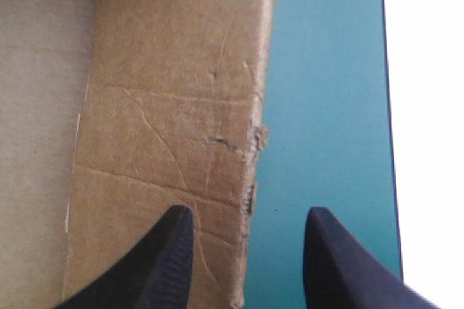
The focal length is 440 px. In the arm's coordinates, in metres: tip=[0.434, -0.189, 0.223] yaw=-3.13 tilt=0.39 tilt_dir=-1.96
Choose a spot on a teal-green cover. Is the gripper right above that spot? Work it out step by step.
Teal-green cover: pixel (325, 64)
Where the gripper would land: (237, 220)
Offset right in the image ≈ 0.063 m
Offset up in the image ≈ 0.065 m
Image right, in the arm's axes = (cos(yaw), sin(yaw)) = (cos(-3.13), sin(-3.13)) = (-1.000, -0.012)
Image up, in the arm's axes = (-sin(yaw), cos(yaw)) = (0.012, -1.000)
Move = offset right · image right + offset up · image up = 0.063 · (-1.000, -0.012) + 0.065 · (0.012, -1.000) = (-0.062, -0.066) m
Target = tip + move = (0.434, -0.189) + (-0.062, -0.066) = (0.372, -0.255) m
Distance to move = √((-0.062)² + (-0.066)²) = 0.091 m
Lined up (within 0.02 m)? 0.091 ≥ 0.02, so no
